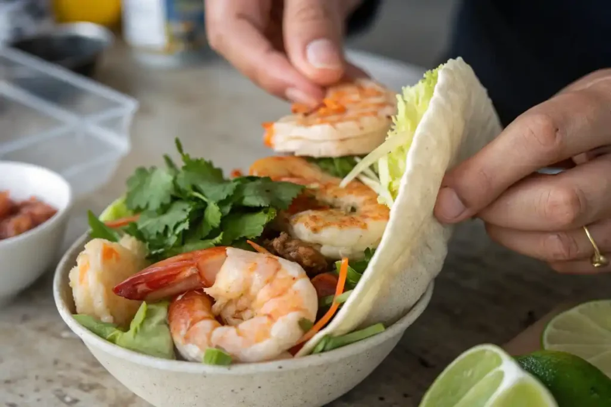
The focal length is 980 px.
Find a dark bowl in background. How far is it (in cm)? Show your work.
Pixel: (64, 54)
Edge pixels: (18, 86), (106, 28)
Size in pixels = √((106 - 18)² + (86 - 28)²) = 105 px
Real size ≈ 7.7 cm
Distance from the camera = focal length × real size / size in pixels = 980 × 7.7 / 105 = 71.9 cm
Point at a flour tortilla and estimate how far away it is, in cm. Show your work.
Pixel: (414, 204)
Edge pixels: (307, 353), (474, 72)
Size in pixels = √((474 - 307)² + (353 - 72)²) = 327 px
Real size ≈ 11.8 cm
Distance from the camera = focal length × real size / size in pixels = 980 × 11.8 / 327 = 35.4 cm
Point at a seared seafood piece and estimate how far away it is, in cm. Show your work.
Pixel: (238, 305)
Edge pixels: (135, 291), (317, 305)
Size in pixels = √((317 - 135)² + (305 - 291)²) = 183 px
Real size ≈ 6.3 cm
Distance from the camera = focal length × real size / size in pixels = 980 × 6.3 / 183 = 33.7 cm
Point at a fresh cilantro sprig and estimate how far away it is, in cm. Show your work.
Pixel: (200, 205)
Edge pixels: (128, 208), (292, 201)
Size in pixels = √((292 - 128)² + (208 - 201)²) = 164 px
Real size ≈ 6.4 cm
Distance from the camera = focal length × real size / size in pixels = 980 × 6.4 / 164 = 38.2 cm
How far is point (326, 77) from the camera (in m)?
0.433
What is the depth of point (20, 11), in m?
0.742
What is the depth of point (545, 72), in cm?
60.0
